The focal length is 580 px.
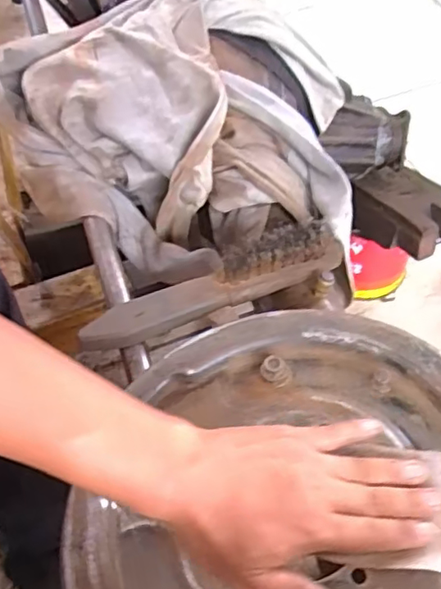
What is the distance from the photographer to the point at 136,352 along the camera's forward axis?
47.3 cm

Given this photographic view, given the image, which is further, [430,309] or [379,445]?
[430,309]

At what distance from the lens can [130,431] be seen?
31.3cm

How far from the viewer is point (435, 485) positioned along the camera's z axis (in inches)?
13.89

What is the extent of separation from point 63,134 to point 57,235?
25.7cm

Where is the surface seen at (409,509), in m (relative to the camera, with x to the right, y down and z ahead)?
(0.118, 0.135, 0.342)

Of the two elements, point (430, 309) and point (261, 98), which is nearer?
point (261, 98)

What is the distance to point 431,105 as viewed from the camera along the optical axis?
1152 millimetres

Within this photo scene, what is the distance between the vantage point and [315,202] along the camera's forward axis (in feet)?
1.843

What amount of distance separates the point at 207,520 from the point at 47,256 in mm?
579

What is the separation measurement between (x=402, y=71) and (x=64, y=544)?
115.7cm

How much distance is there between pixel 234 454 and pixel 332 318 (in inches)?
6.08

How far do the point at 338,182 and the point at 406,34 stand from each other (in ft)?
2.978

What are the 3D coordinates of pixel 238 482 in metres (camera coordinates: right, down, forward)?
(0.010, 0.105, 0.315)

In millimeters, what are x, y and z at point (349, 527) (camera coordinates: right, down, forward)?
(77, 138, 327)

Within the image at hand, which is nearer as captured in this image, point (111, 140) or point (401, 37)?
point (111, 140)

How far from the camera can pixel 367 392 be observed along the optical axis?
1.347ft

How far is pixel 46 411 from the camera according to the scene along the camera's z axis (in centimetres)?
30.4

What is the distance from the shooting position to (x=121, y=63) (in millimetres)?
581

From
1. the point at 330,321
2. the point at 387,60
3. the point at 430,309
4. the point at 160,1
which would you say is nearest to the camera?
the point at 330,321

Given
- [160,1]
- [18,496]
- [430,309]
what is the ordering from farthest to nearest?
[430,309] → [160,1] → [18,496]

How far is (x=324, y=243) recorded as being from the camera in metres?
0.495

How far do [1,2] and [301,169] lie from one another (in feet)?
3.816
